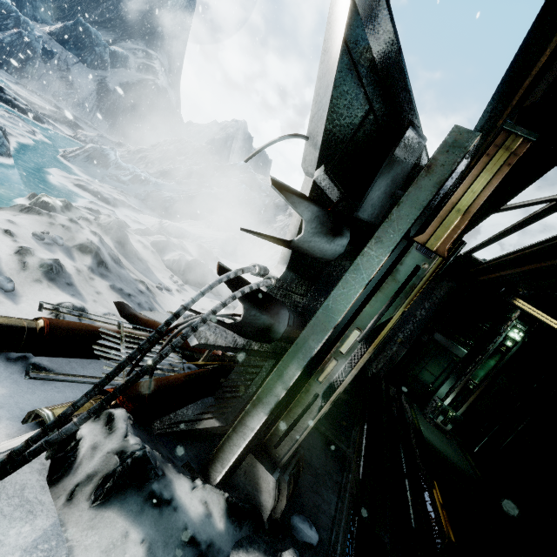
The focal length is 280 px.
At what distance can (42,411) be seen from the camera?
4.86ft

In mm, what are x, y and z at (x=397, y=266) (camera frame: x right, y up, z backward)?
(629, 62, -1475)

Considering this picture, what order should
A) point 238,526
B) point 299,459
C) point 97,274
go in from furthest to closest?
1. point 97,274
2. point 299,459
3. point 238,526

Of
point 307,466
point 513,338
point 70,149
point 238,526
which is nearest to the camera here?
point 238,526

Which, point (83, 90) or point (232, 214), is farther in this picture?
point (83, 90)

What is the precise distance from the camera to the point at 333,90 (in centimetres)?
143

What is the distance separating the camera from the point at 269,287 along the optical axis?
195 centimetres

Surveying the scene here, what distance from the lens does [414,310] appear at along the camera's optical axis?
31.3 ft

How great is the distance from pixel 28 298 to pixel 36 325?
2.23 ft

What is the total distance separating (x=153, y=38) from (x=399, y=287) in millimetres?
65108

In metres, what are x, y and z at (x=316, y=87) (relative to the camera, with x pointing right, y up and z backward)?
(0.20, 1.03, -1.50)

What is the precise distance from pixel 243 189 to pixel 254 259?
503 cm

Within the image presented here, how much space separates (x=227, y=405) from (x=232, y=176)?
697 inches

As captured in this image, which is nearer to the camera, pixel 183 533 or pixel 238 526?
pixel 183 533

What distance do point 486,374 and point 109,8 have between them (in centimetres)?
6937

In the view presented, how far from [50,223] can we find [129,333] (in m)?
2.14

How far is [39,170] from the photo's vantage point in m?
9.58

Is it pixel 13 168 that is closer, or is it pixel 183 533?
pixel 183 533

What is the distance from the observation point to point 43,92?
1174 inches

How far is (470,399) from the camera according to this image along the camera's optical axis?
838 cm

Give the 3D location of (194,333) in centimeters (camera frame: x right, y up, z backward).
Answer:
(-49, -32, -164)

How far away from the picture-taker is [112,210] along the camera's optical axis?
374 inches

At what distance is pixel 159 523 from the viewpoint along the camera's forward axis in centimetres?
144
